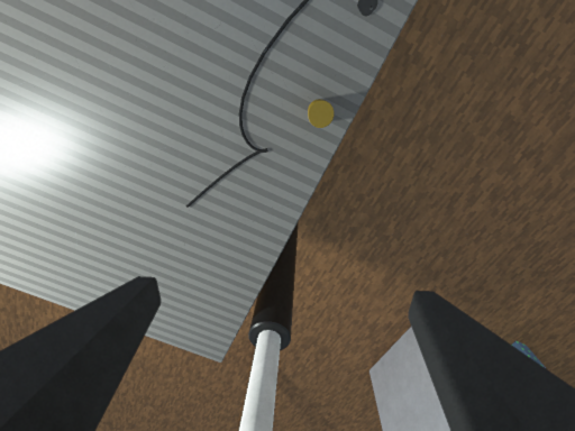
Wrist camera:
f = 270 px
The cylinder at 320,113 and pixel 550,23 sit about 1213 mm from each other.
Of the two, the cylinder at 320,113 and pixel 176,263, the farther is pixel 176,263.
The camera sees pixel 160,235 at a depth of 490 mm.
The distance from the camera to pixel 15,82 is 393 mm.
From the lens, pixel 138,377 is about 1952 mm away.
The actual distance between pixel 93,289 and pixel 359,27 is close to 672 mm.
